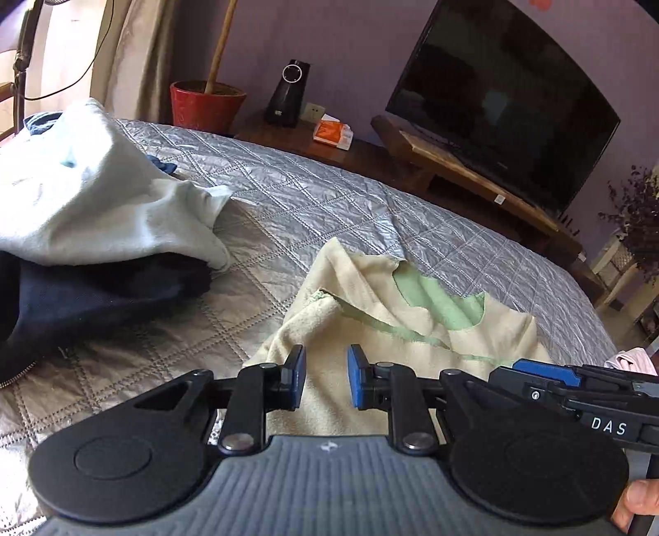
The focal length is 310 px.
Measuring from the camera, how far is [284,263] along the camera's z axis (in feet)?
0.900

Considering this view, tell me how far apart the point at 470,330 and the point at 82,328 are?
1.049 feet

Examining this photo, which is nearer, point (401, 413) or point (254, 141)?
point (401, 413)

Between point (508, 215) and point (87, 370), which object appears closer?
point (87, 370)

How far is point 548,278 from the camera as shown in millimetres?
538

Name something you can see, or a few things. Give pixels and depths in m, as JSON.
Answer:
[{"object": "TV", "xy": [515, 103], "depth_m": 0.887}]

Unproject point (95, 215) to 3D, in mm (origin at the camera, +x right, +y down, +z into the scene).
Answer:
(-147, -41, 151)

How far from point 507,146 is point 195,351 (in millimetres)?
1316

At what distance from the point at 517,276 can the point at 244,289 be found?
1.536 feet

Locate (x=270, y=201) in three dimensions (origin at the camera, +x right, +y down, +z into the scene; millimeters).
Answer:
(-65, -90, 342)

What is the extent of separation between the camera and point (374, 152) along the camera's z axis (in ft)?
3.764

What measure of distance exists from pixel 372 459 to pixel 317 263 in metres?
0.214

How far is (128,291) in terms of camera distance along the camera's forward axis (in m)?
0.152

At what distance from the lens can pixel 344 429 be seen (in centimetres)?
16.2

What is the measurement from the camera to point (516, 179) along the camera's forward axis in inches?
43.66

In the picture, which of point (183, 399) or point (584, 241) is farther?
point (584, 241)

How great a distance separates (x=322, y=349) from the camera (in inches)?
7.77

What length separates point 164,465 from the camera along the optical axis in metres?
0.047
